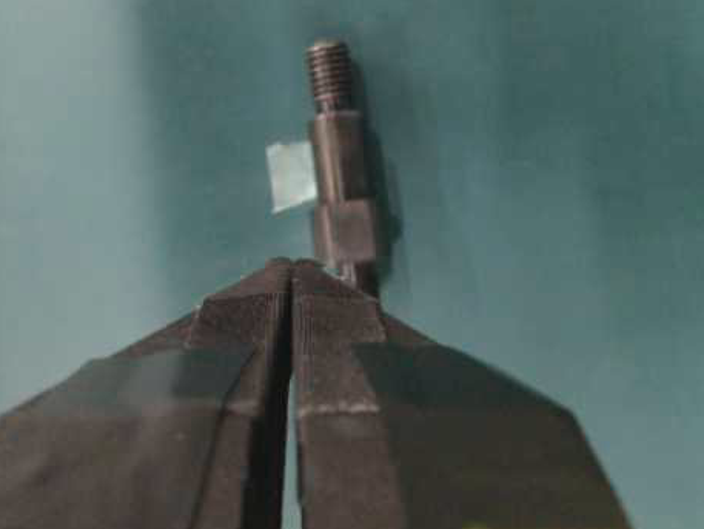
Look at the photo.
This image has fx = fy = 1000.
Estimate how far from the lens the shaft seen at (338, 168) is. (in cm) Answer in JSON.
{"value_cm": 23.6}

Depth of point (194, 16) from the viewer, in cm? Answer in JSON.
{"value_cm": 24.8}

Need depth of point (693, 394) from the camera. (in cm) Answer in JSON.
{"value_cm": 25.9}

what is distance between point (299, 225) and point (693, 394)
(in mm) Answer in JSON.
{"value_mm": 109}

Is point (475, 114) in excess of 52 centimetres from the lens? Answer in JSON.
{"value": false}

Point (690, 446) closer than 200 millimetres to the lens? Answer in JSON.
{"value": false}

